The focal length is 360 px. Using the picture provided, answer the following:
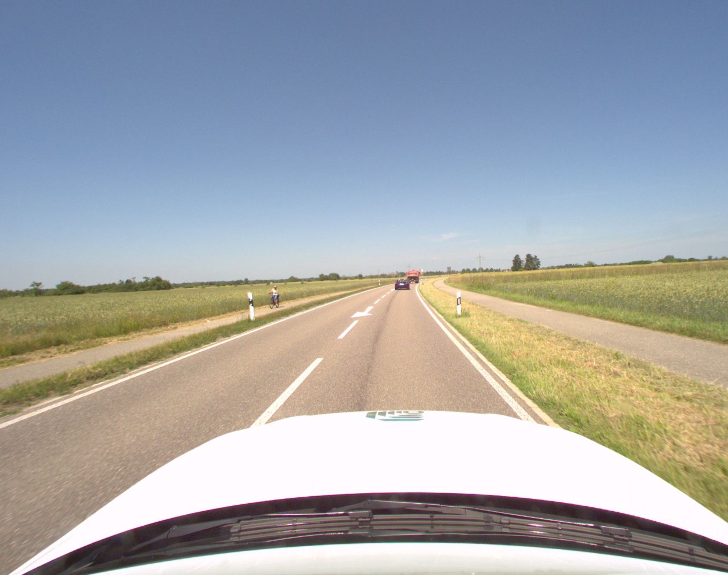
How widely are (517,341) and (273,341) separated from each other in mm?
5685

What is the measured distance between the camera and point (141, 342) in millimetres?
13449

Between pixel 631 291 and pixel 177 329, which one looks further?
pixel 177 329

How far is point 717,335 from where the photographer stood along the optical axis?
7.55 meters

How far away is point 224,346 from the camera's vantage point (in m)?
8.54

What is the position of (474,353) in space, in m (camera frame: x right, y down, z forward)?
(2.19, 1.29, 6.95)

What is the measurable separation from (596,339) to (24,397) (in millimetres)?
10785

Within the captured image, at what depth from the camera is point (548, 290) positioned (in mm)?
20255

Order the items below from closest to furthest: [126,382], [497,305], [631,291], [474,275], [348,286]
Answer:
[126,382] < [631,291] < [497,305] < [474,275] < [348,286]

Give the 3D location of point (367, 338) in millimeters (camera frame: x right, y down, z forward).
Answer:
(120, 1238, 8870)

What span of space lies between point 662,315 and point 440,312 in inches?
297

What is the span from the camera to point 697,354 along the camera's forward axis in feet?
21.5

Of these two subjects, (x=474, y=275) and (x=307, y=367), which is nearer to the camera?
(x=307, y=367)

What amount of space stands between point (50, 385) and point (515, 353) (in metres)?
7.30

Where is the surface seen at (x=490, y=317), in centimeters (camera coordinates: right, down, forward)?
(453, 104, 1249)

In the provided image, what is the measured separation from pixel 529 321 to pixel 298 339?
749cm

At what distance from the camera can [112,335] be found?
1517cm

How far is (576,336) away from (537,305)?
1004cm

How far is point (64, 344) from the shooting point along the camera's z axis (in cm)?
1309

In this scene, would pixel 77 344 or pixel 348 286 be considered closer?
pixel 77 344

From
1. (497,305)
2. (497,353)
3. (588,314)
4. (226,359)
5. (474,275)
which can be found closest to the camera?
(497,353)

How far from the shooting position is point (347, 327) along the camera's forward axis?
10.8m

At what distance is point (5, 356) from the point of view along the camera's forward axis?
441 inches
